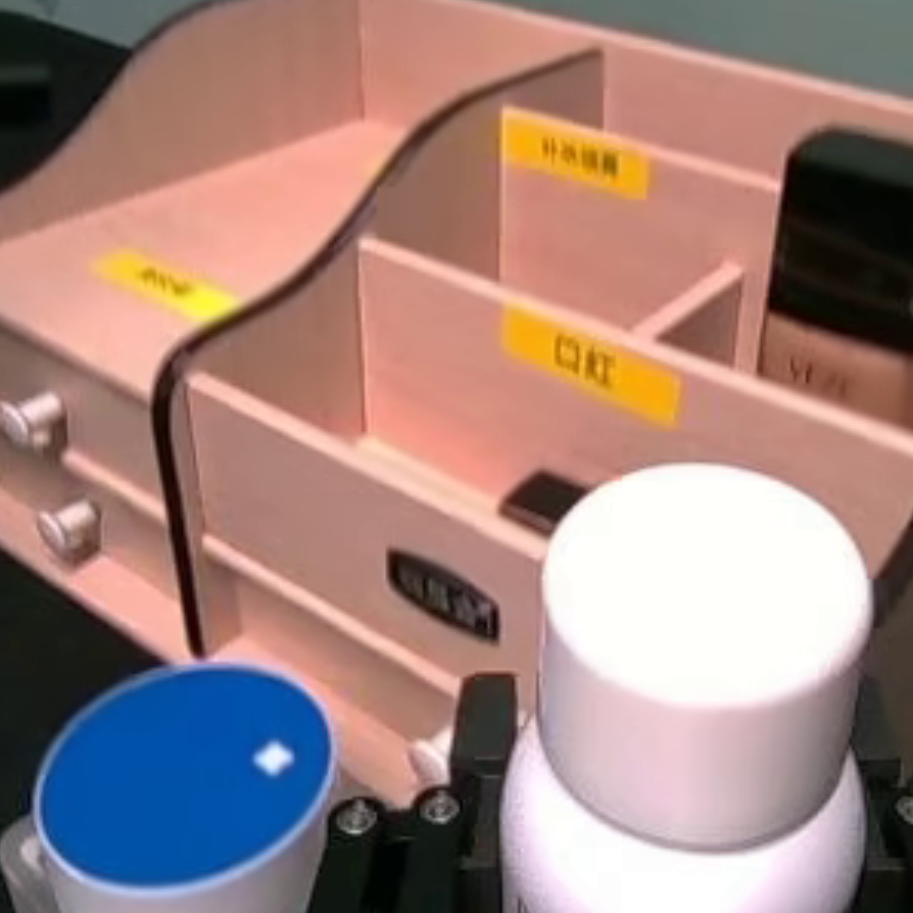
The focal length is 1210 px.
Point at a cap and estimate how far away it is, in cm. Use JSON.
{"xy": [706, 595], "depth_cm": 12.1}
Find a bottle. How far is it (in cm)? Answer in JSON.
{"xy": [687, 801], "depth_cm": 11.6}
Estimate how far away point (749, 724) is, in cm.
11.3
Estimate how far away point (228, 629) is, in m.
0.316
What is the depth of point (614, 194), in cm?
33.3
